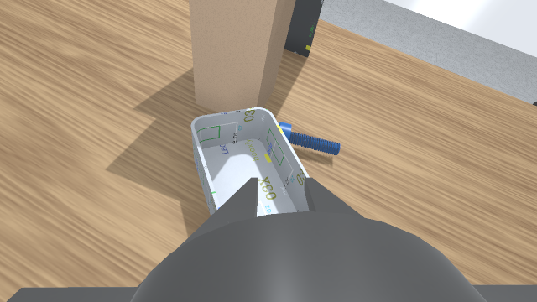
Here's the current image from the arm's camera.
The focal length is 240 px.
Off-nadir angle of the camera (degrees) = 40°
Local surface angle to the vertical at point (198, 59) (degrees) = 0°
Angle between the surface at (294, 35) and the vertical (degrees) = 31°
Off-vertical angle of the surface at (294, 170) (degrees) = 0°
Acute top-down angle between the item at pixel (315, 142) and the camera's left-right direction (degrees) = 10°
